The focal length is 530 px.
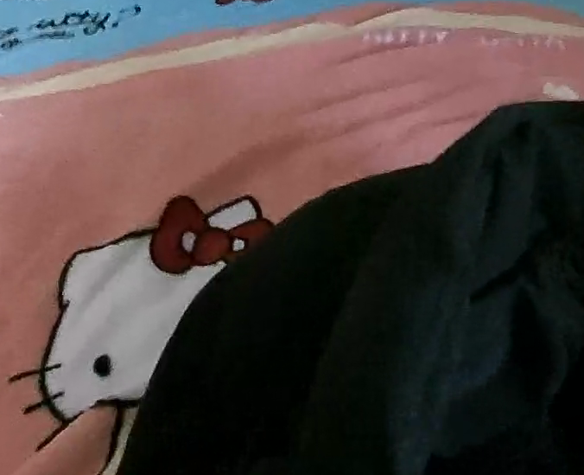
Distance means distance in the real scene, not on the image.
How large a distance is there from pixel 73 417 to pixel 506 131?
0.203 m

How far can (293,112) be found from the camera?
0.387 meters

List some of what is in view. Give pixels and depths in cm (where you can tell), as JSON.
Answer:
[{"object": "pink cat-print blanket", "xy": [28, 181], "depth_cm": 33.1}, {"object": "black garment", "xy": [546, 302]}]

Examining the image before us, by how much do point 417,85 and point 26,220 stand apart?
1.023 feet

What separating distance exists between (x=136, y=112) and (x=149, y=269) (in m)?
0.166

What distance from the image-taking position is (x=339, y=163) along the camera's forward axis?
343 mm

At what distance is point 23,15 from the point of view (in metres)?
0.576

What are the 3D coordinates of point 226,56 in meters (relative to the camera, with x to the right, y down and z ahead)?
(-0.061, -0.161, 0.454)

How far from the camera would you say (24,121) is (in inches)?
15.38

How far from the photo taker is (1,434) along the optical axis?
200 millimetres

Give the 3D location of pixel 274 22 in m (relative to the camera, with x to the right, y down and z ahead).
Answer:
(-0.023, -0.217, 0.510)

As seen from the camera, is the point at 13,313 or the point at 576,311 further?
the point at 13,313

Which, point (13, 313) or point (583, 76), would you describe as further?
point (583, 76)

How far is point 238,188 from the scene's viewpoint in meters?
0.325

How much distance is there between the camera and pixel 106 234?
29.5 cm

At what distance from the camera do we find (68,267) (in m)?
0.277

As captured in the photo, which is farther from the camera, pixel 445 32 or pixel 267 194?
pixel 445 32

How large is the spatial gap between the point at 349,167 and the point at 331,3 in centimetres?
30.2
